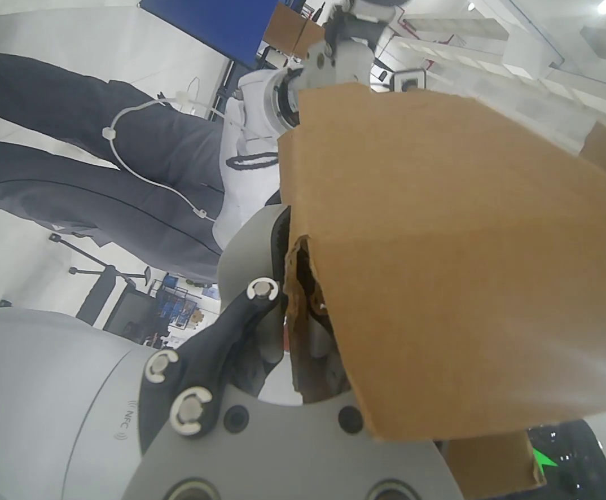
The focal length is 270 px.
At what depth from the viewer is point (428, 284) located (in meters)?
0.070

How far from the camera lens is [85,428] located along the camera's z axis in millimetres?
258

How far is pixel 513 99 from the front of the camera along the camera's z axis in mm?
4895

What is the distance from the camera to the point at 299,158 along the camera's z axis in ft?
0.324

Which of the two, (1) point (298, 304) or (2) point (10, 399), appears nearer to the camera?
(1) point (298, 304)

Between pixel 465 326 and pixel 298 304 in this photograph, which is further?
pixel 298 304

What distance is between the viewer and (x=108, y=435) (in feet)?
0.856

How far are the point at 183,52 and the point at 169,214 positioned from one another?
7.682 feet

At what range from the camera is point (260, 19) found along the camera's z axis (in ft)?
1.519

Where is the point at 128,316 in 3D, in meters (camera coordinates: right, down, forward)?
(-1.598, 0.611, 2.441)

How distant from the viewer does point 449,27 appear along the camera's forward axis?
5379 millimetres

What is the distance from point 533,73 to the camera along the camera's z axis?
4.279 metres

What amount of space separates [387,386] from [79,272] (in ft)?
9.147

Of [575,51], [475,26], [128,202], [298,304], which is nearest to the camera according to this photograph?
[298,304]

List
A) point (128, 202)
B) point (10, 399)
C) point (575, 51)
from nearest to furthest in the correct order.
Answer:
point (10, 399) → point (128, 202) → point (575, 51)

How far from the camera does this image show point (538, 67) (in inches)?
166.71

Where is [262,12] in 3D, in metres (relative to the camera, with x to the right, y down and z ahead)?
(-0.074, -0.436, 0.455)

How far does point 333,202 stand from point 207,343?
0.055m

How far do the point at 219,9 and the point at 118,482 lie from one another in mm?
679

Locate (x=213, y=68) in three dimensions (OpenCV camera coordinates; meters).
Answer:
(-1.082, -2.183, 3.037)

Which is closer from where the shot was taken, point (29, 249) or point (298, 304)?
point (298, 304)

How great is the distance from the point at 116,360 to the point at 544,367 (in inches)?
15.67

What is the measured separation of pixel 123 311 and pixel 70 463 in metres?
2.522
